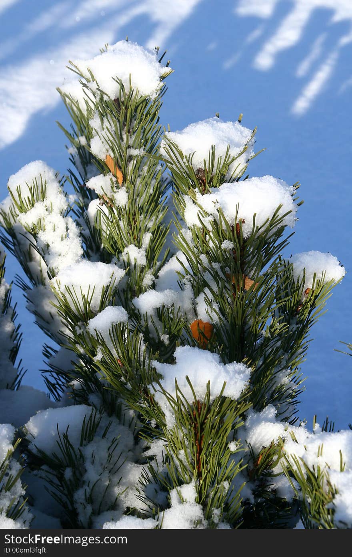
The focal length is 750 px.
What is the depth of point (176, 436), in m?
0.527
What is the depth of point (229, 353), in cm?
58.3
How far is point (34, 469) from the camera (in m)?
0.639
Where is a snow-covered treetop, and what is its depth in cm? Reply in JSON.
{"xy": [122, 69], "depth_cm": 67.7}
